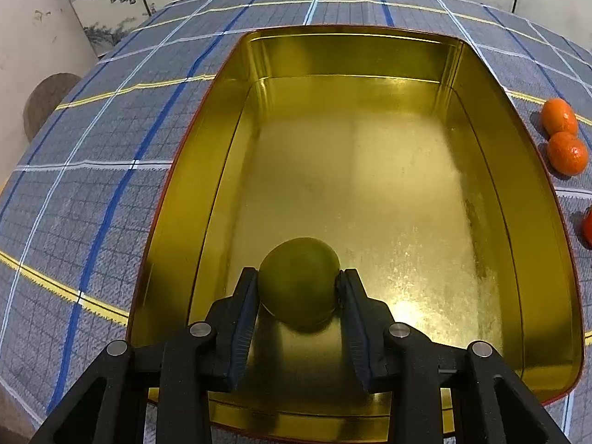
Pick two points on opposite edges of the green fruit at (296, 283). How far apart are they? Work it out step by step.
Actual span ≈ 3.1 cm
Edge pixels: (258, 281), (336, 287)
Span in the image = √((336 - 258)² + (287 - 281)²) = 78 px
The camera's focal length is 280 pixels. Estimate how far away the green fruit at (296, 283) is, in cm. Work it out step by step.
Distance = focal length · actual span / span in the image = 280 · 3.1 / 78 = 11.1 cm
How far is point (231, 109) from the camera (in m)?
0.18
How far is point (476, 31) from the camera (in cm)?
27.9
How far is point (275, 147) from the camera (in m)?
0.18
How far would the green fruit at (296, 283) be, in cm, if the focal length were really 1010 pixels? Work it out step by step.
Distance = focal length · actual span / span in the image = 1010 · 3.1 / 78 = 40.1 cm
